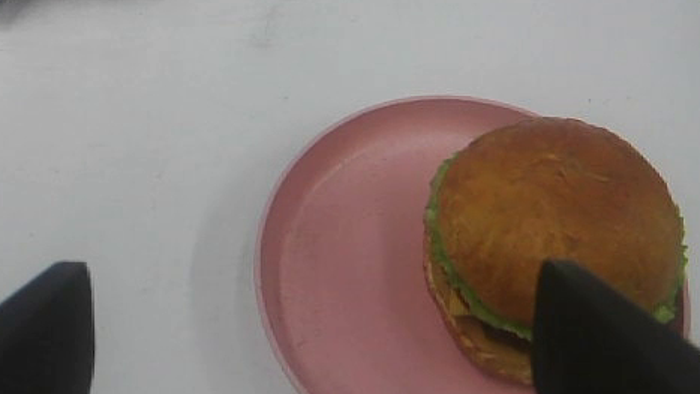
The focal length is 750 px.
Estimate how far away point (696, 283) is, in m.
0.39
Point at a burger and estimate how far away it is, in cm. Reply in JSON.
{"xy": [556, 214], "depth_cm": 30.3}
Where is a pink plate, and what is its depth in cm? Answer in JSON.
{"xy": [338, 283], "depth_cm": 38.2}
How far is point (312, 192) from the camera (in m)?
0.41
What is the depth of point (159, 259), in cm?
39.8
